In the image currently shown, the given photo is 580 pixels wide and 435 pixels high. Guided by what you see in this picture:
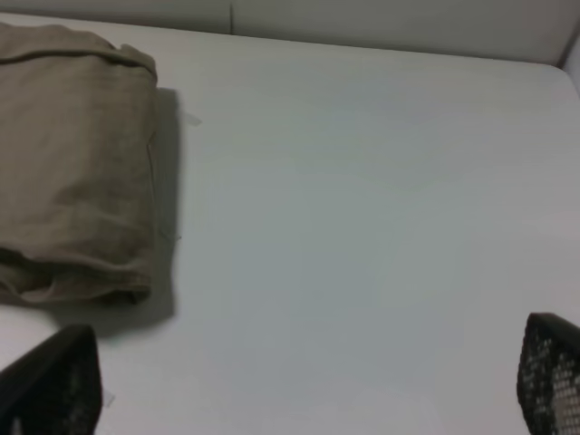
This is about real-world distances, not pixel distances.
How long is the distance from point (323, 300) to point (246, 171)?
154 millimetres

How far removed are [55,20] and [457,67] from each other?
48.0cm

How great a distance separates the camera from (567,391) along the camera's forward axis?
10.2 centimetres

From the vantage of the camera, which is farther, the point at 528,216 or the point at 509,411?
the point at 528,216

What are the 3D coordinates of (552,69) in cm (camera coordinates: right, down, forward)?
(31.6, -18.1, 65.8)

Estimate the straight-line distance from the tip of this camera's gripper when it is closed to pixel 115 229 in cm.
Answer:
27.3

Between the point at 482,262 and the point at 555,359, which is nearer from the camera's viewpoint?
the point at 555,359

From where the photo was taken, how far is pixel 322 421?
364 mm

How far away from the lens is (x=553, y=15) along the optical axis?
0.64m

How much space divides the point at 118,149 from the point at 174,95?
191 millimetres

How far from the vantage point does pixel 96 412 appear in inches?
4.62

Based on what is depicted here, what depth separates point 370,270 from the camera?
0.45 metres

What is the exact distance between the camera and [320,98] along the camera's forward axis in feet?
1.95

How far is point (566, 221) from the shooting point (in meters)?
0.50

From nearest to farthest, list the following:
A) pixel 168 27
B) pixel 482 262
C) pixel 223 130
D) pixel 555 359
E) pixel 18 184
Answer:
pixel 555 359 < pixel 18 184 < pixel 482 262 < pixel 223 130 < pixel 168 27

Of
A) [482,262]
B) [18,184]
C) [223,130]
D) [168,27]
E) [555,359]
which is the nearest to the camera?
[555,359]

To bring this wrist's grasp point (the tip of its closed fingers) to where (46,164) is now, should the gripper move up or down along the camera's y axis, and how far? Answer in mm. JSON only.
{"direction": "up", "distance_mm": 69}

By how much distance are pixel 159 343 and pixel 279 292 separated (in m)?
0.10

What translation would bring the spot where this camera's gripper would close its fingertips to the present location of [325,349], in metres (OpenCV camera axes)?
(0.023, 0.063, 0.279)

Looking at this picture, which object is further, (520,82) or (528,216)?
(520,82)

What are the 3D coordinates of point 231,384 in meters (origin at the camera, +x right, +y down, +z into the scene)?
(-0.038, 0.112, 0.376)

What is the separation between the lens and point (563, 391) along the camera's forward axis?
10.4 centimetres

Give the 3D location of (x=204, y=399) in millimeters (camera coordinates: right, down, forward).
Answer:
(-56, 119, 368)

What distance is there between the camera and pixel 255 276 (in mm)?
434

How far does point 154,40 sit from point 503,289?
1.539ft

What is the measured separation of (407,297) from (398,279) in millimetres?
18

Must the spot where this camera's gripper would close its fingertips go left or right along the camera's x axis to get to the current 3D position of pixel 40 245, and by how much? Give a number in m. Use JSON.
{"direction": "left", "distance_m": 0.155}
